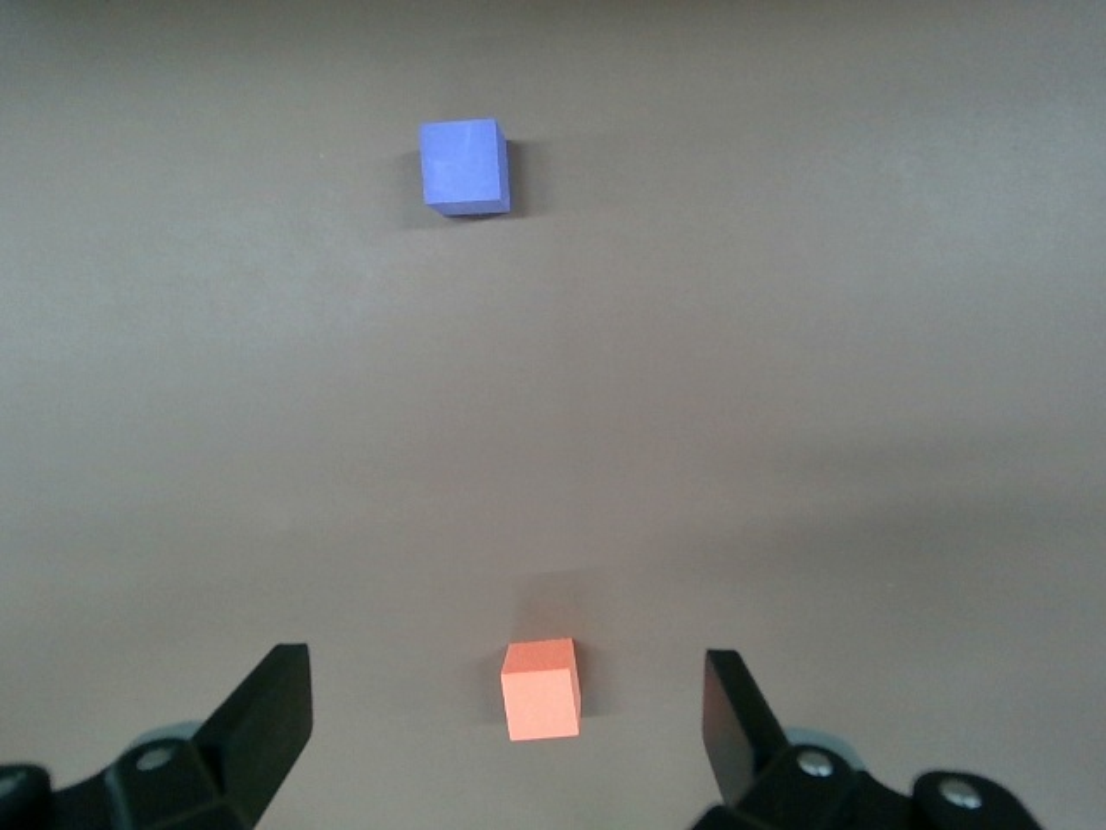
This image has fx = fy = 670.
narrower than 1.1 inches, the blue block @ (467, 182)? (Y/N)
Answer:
N
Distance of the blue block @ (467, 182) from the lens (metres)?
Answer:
Approx. 0.513 metres
